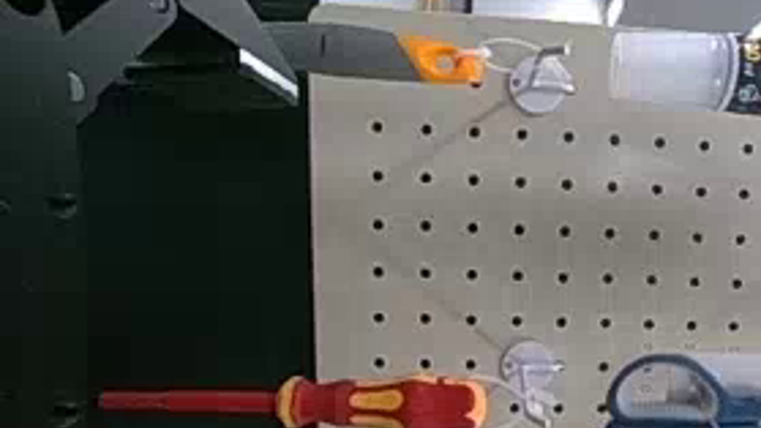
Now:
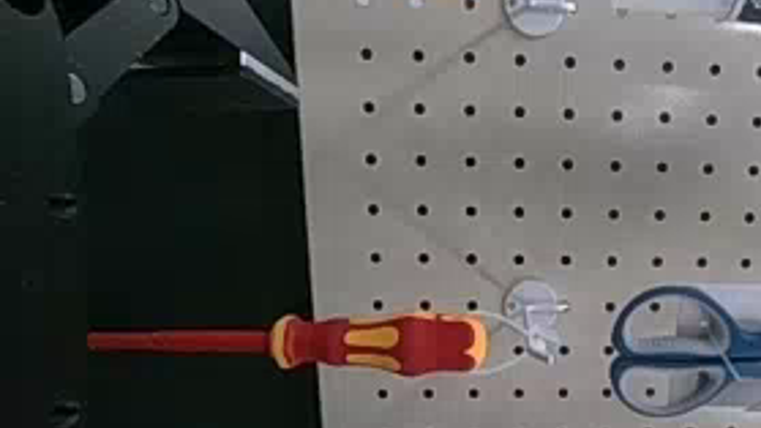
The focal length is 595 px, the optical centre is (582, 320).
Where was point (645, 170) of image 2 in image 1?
[637, 237]
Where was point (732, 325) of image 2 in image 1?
[720, 392]
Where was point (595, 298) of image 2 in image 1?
[589, 358]
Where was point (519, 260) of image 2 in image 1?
[517, 321]
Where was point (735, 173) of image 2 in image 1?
[722, 241]
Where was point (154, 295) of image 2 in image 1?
[160, 350]
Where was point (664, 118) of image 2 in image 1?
[656, 190]
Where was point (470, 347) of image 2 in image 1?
[470, 410]
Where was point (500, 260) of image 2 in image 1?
[499, 321]
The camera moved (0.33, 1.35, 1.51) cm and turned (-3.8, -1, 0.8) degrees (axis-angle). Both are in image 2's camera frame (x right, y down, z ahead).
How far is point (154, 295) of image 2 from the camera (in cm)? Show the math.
In image 1: (160, 350)
Lens distortion: small
Without the rotation = (160, 350) rotated by (3.8, 1, -0.8) degrees = (176, 316)
Disparity in x = 176 - 154 = 22 px
Pixels from centre = 176 - 582 = -406 px
Depth = (focal length × move right - pixels from centre × move ahead) / disparity = (595 × 0.33 - (-406) × 1.51) / 22 = (196.35 - (-613.06)) / 22 = 809.41 / 22 = 36.8 cm
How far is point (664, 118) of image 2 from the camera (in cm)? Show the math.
In image 1: (656, 190)
Lens distortion: small
Without the rotation = (656, 190) rotated by (3.8, 1, -0.8) degrees = (666, 147)
Disparity in y = 147 - 118 = 29 px
Pixels from centre = 147 - 320 = -173 px
Depth = (focal length × move down - pixels from centre × move ahead) / disparity = (595 × 1.35 - (-173) × 1.51) / 29 = (803.25 - (-261.23)) / 29 = 1064.48 / 29 = 36.7 cm
